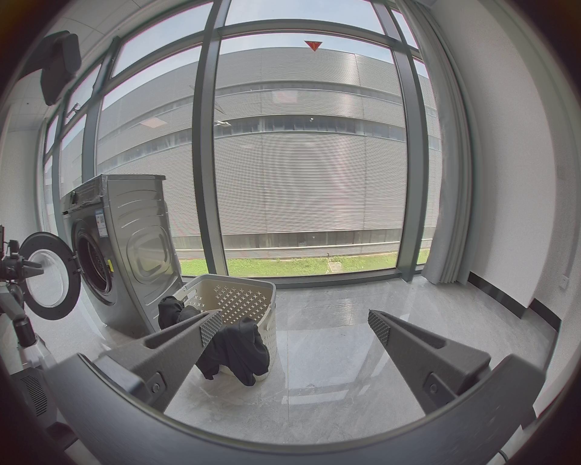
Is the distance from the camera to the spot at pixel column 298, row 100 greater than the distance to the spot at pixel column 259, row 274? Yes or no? no
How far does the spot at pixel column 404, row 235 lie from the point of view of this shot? ~104.7cm
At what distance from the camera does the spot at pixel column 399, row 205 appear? ~101.9cm
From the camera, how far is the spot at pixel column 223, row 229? ~104.4cm
